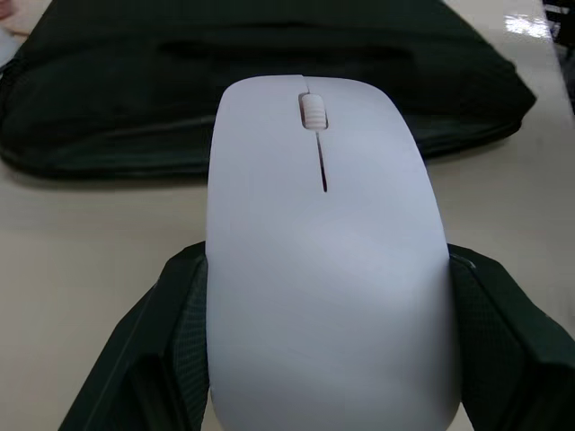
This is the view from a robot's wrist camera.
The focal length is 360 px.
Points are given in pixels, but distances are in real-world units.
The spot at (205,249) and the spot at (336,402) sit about 4.3cm from each other.
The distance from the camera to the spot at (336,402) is 6.9cm.
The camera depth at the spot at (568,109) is 26.6cm.
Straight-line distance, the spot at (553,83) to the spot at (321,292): 33.3cm.
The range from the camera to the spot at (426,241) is 8.1cm.
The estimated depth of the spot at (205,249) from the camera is 8.2cm.
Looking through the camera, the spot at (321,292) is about 7.4cm away.
